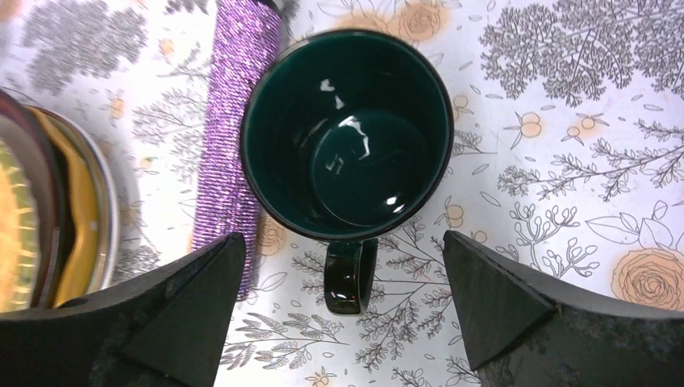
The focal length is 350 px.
If you slide a card upward over the picture from the bottom, which of the purple glitter cylinder at pixel (248, 22) or the dark teal mug disappears later?
The purple glitter cylinder
In a top-to-bottom list of what's in the photo, would the purple glitter cylinder at pixel (248, 22) be placed after the dark teal mug?
No
